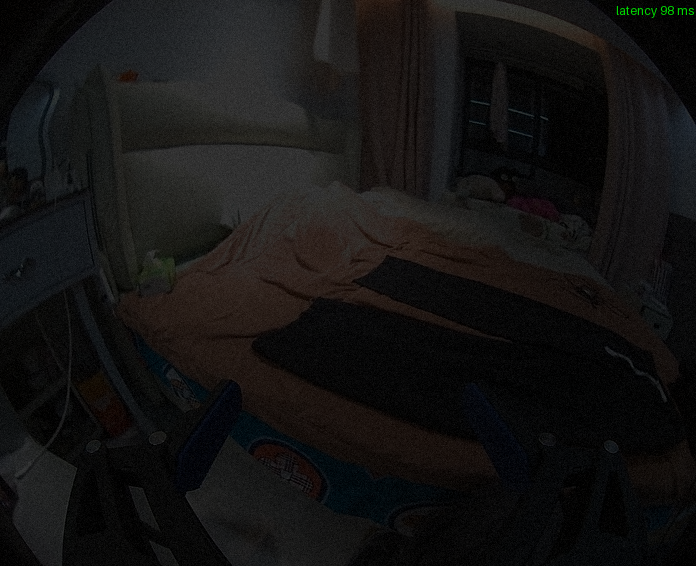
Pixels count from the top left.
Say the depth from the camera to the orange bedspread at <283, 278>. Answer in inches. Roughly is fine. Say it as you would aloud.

Twenty-six inches

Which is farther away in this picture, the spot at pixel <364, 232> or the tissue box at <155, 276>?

The spot at pixel <364, 232>

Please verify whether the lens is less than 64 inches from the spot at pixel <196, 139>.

Yes

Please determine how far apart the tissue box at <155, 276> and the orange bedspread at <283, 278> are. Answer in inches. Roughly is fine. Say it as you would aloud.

Twelve inches

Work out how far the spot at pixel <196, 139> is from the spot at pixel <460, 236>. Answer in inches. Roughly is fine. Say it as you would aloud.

Forty-two inches

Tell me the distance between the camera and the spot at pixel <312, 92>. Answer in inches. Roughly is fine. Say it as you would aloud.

Forty-one inches

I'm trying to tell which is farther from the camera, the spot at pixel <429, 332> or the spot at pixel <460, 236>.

The spot at pixel <460, 236>

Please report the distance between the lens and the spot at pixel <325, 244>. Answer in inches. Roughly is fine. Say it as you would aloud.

Thirty-one inches

